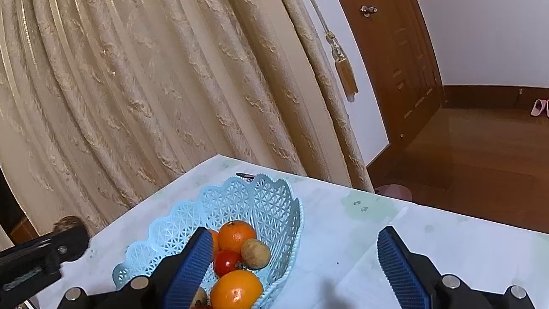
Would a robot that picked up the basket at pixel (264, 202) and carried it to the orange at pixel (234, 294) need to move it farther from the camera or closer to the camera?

closer

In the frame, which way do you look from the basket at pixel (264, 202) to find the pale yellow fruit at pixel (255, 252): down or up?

down

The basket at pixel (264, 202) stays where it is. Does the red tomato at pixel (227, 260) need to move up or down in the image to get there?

up

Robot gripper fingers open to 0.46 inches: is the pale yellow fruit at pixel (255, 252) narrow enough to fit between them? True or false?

False.

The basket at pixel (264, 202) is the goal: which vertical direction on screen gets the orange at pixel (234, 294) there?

up

